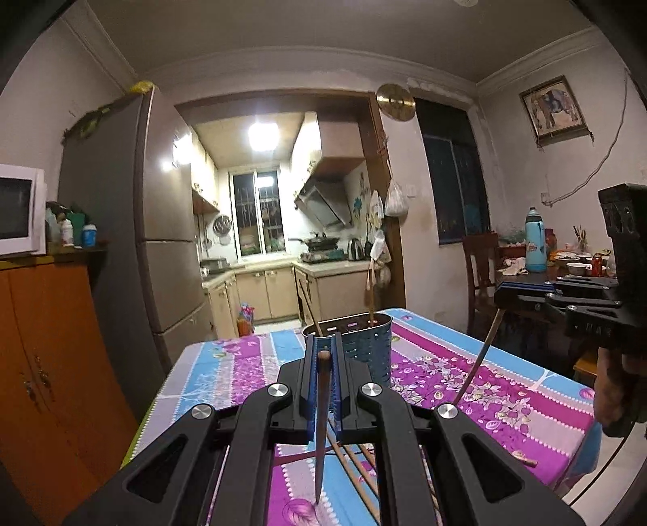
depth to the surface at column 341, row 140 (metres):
1.8
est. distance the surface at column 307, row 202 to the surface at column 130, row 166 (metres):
2.4
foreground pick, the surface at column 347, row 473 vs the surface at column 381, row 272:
surface at column 347, row 473
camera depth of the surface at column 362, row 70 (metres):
1.5
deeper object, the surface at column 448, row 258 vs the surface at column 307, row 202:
surface at column 307, row 202
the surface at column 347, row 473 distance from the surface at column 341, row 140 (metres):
2.0
